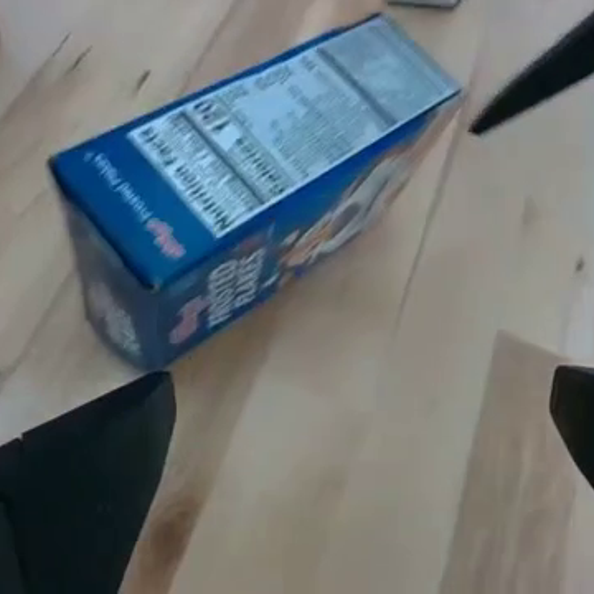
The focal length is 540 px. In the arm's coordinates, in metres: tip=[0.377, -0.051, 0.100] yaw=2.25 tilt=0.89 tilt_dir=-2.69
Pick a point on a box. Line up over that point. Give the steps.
Box: at (251, 165)
Spot straight below the gripper: (271, 481)
Gap right in the image ≈ -0.026 m
Gap up in the image ≈ 0.062 m
Image right, in the arm's axes = (cos(yaw), sin(yaw)) = (cos(2.25), sin(2.25)) = (-0.628, 0.778)
Image up, in the arm's axes = (-sin(yaw), cos(yaw)) = (-0.778, -0.628)
Move = gap right · image right + gap up · image up = -0.026 · (-0.628, 0.778) + 0.062 · (-0.778, -0.628) = (-0.032, -0.059) m
Target = tip + move = (0.377, -0.051) + (-0.032, -0.059) = (0.345, -0.110) m
Distance to move = √((-0.032)² + (-0.059)²) = 0.067 m
Lined up before the move (within 0.02 m)? 0.067 ≥ 0.02, so no
